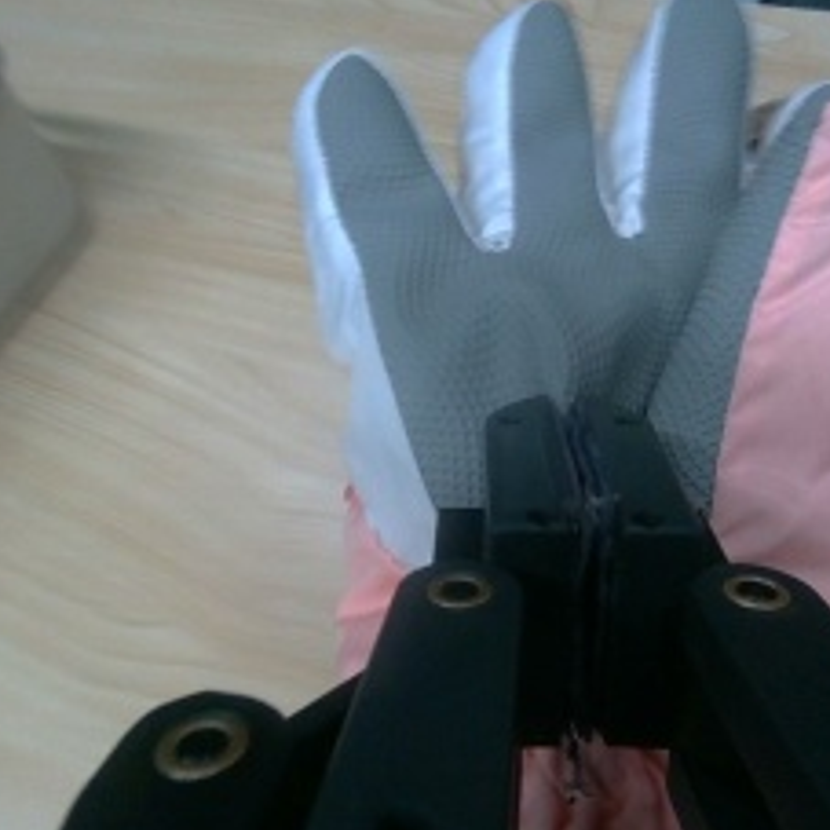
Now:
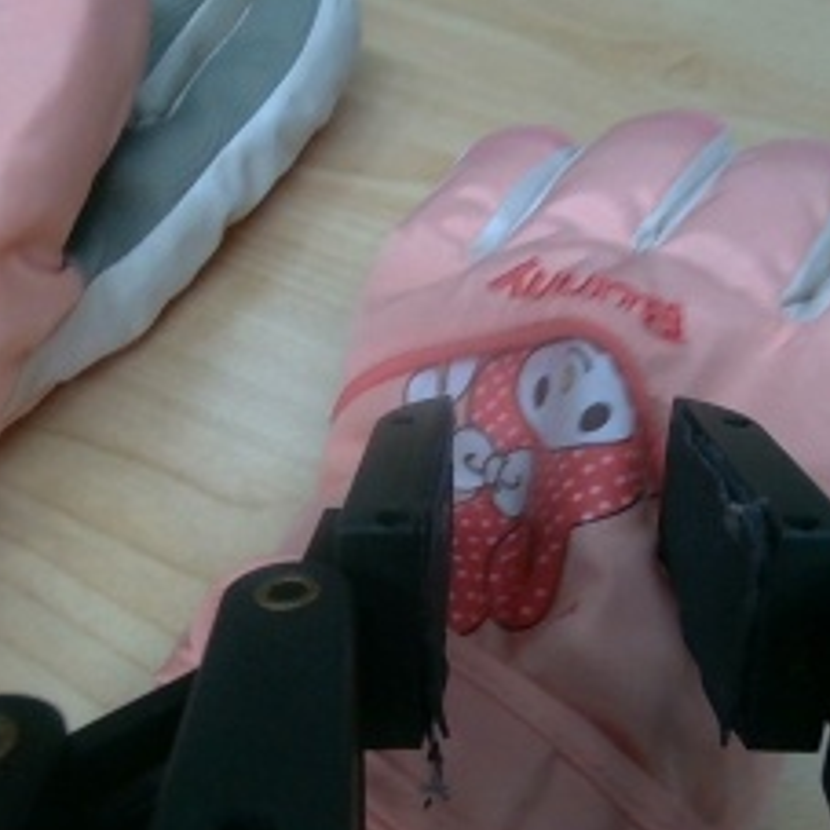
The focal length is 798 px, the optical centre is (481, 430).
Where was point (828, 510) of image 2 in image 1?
on the gripper
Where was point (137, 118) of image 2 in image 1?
hidden
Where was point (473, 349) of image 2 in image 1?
out of view
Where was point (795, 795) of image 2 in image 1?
out of view
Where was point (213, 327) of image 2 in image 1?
hidden
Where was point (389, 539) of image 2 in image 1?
on the gripper
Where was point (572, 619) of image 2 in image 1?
out of view
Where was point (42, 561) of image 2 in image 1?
out of view
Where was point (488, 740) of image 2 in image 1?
out of view
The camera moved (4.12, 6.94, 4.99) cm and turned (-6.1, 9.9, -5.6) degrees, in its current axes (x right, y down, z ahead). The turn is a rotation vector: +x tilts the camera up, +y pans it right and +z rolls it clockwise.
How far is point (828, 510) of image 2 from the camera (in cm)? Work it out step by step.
Same point in image 1: it moves with the camera, so can't triangulate
Estimated depth ≈ 7.6 cm
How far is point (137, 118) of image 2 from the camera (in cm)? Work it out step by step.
Same point in image 1: hidden, so can't triangulate
Estimated depth ≈ 16.2 cm
